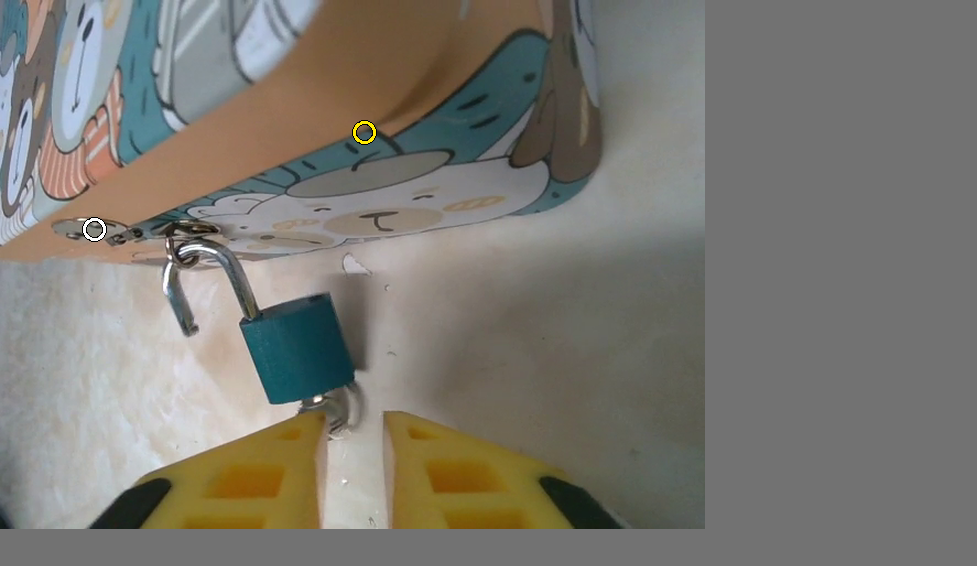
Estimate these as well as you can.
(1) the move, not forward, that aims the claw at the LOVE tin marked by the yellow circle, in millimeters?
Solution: right 1 millimeter and up 65 millimeters
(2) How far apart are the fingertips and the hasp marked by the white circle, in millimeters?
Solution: 70 millimeters
